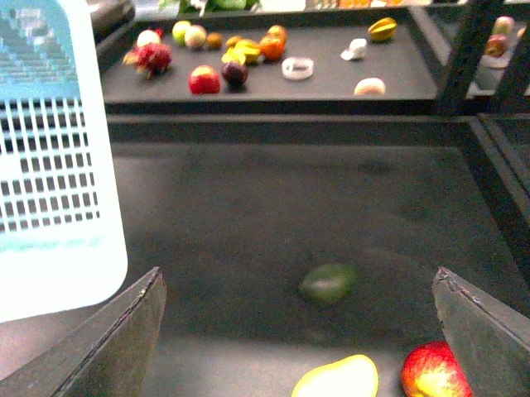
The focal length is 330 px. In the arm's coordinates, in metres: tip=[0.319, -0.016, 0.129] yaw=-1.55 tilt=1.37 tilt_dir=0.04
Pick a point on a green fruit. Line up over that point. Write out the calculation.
Green fruit: pixel (328, 283)
Spot straight below the gripper: below the picture
Gap right in the picture ≈ 0.058 m
Gap up in the picture ≈ 0.222 m
Picture right, in the arm's axes = (cos(yaw), sin(yaw)) = (cos(-1.55), sin(-1.55)) = (0.021, -1.000)
Picture up, in the arm's axes = (-sin(yaw), cos(yaw)) = (1.000, 0.021)
Move = gap right * picture right + gap up * picture up = 0.058 * (0.021, -1.000) + 0.222 * (1.000, 0.021) = (0.223, -0.053) m
Goal = tip + move = (0.319, -0.016) + (0.223, -0.053) = (0.542, -0.069) m
Distance to move = sqrt(0.223^2 + (-0.053)^2) = 0.229 m
Lined up to begin with (within 0.02 m)? 0.229 >= 0.02, so no
